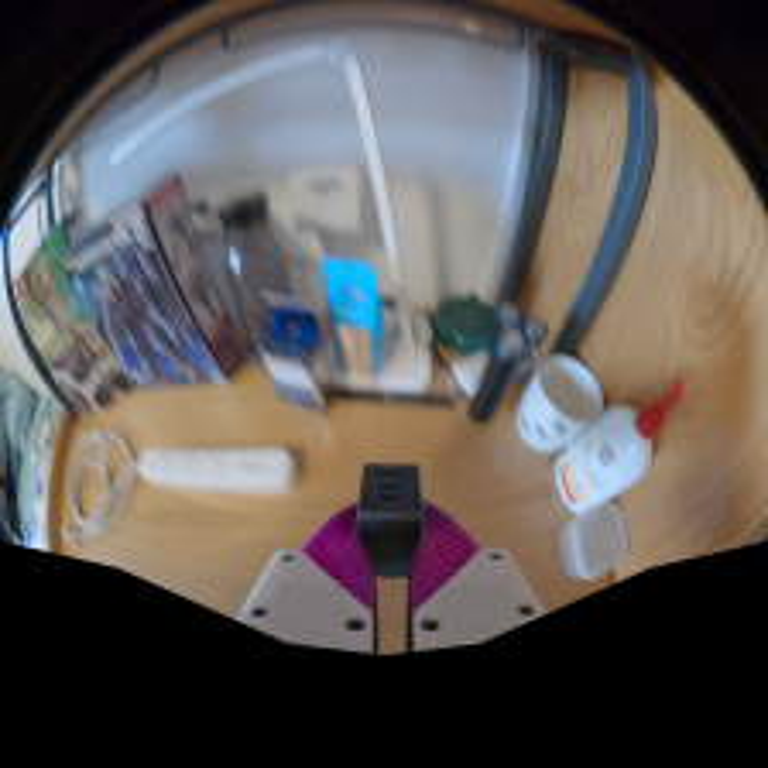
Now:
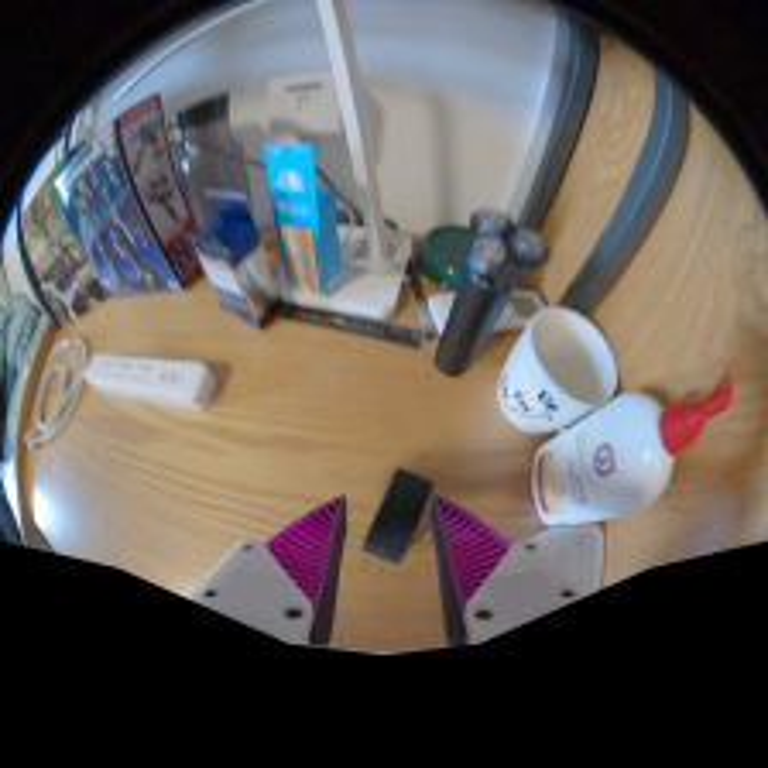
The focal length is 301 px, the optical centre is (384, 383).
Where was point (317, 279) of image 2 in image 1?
[369, 367]
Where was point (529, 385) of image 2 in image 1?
[544, 418]
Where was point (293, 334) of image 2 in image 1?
[352, 415]
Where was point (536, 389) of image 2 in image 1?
[549, 419]
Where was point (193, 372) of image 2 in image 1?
[278, 460]
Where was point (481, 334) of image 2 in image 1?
[503, 390]
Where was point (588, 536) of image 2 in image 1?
[608, 512]
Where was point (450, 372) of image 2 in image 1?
[481, 420]
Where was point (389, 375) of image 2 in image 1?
[438, 433]
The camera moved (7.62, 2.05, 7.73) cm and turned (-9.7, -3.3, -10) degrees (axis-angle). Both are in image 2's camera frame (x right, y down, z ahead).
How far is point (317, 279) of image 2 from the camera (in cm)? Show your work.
Same point in image 1: (369, 367)
Lens distortion: small
Corrected for the turn = (369, 367) rotated by (9.7, 3.3, 10) degrees = (394, 314)
Disparity in x = 394 − 317 = 77 px
Pixels from centre = 394 − 384 = 10 px
Depth = (focal length × move right − pixels from centre × move ahead) / disparity = (301 × 7.62 − 10 × 7.73) / 77 = (2293.62 − 77.3) / 77 = 2216.32 / 77 = 28.8 cm
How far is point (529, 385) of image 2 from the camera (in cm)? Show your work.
Same point in image 1: (544, 418)
Lens distortion: too large to triangulate
Estimated depth ≈ 21.5 cm
